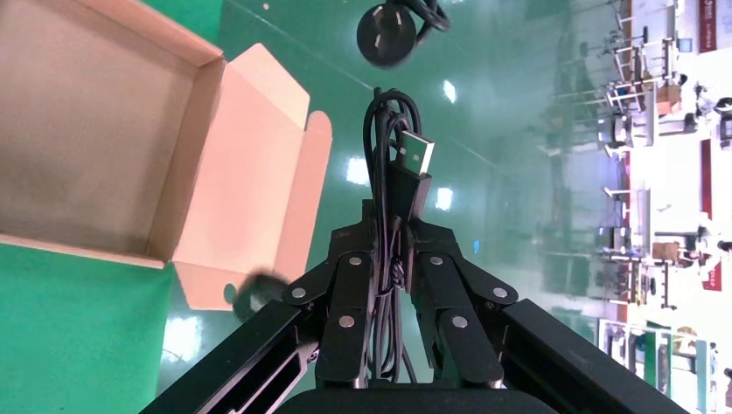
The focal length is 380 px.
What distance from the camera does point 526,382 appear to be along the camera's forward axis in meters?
0.091

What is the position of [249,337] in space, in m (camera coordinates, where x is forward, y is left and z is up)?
(0.086, 0.026, -0.030)

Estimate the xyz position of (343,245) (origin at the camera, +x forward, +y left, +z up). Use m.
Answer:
(0.125, 0.007, -0.013)

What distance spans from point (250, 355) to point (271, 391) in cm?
1.5

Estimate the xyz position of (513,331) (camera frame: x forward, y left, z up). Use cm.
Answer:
(9.2, -3.6, -3.0)

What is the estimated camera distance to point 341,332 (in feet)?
0.277

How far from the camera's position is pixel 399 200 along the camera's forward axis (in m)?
0.141

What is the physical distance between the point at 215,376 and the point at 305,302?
0.029 meters

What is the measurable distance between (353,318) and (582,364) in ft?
0.161

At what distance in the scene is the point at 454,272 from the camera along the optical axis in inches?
4.31

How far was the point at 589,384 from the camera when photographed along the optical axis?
0.074 m

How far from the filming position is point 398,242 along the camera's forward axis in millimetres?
143

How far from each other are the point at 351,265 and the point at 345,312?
0.89 inches

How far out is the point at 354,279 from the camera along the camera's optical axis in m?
0.105

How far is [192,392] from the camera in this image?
0.072 meters

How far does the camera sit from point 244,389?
0.081 m

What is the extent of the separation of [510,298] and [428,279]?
0.022m
